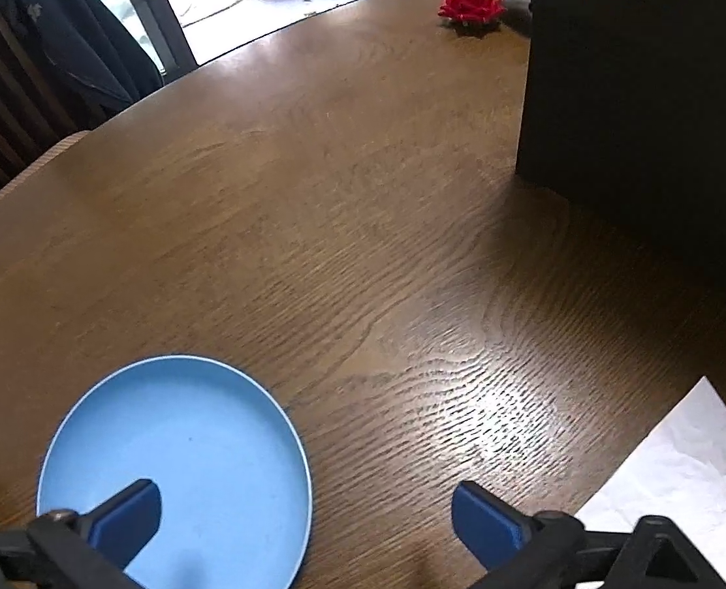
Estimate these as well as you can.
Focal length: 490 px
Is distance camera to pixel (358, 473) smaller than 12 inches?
yep
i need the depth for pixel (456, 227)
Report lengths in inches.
10.7 inches
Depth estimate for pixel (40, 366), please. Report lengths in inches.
10.2 inches
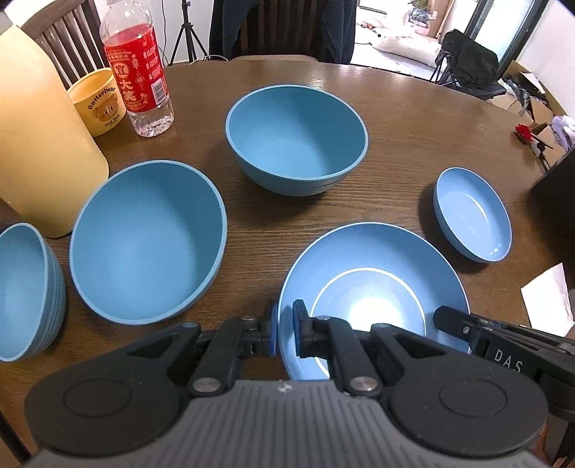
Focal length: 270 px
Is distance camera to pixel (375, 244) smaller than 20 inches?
yep
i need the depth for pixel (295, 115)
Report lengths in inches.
12.5 inches
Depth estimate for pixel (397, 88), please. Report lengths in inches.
17.1 inches
